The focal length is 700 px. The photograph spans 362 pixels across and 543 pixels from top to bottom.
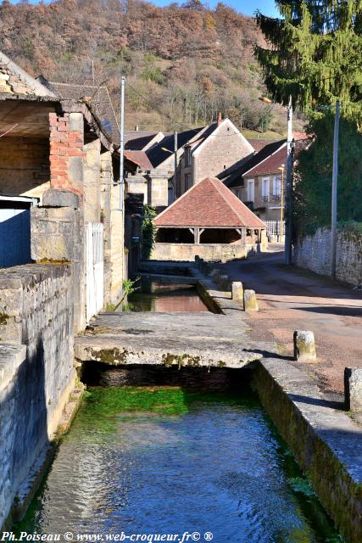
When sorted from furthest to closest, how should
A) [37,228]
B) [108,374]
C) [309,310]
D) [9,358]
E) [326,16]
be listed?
[326,16] → [309,310] → [108,374] → [37,228] → [9,358]

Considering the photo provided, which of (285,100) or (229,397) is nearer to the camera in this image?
(229,397)

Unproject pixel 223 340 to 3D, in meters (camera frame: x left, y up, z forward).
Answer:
(-0.65, -1.05, 10.61)

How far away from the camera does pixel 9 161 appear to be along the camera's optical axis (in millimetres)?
14180

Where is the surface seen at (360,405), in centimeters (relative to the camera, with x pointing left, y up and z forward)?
(-168, -126, 652)

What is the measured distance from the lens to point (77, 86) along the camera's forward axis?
28266mm

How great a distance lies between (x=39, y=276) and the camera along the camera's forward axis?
666cm

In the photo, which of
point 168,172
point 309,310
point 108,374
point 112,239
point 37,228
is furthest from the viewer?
point 168,172

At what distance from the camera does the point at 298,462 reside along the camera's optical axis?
671 centimetres

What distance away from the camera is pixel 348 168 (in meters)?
27.2

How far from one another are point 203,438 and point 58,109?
5.64 m

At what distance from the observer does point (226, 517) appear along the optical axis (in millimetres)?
5879

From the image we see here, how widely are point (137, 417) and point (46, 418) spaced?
6.16 ft

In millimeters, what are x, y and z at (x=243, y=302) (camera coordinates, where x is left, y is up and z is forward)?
(-1338, -660, 14867)

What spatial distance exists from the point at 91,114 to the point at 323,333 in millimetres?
5352

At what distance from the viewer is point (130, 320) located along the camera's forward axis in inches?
504

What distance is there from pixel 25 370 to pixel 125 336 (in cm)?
491

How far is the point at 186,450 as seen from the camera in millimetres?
7504

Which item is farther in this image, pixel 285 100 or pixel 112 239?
pixel 285 100

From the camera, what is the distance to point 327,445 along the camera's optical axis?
554 cm

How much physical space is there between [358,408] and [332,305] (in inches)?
400

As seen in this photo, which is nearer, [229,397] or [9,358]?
[9,358]

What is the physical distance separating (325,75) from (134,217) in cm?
934
